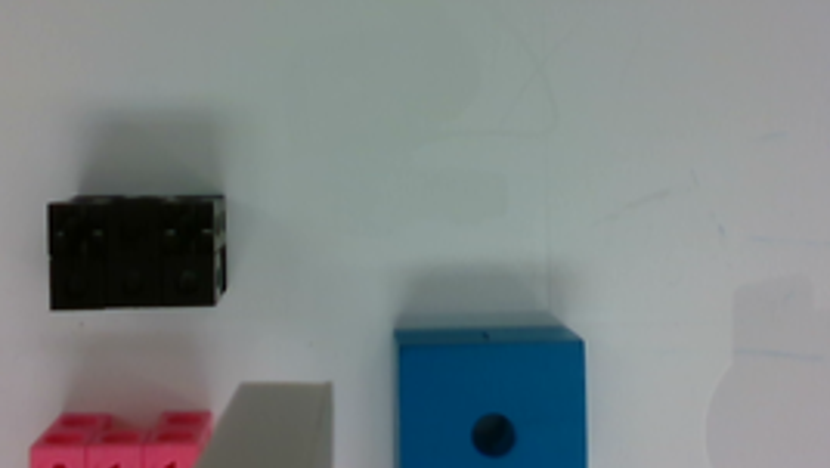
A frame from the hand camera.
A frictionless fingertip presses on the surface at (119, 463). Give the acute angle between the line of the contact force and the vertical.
9 degrees.
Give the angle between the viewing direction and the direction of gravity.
8 degrees.
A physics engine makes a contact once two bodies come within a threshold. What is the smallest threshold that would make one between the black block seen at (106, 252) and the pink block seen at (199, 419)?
50 millimeters.
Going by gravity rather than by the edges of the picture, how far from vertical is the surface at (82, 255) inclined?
86 degrees.
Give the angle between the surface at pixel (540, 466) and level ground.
1 degree.
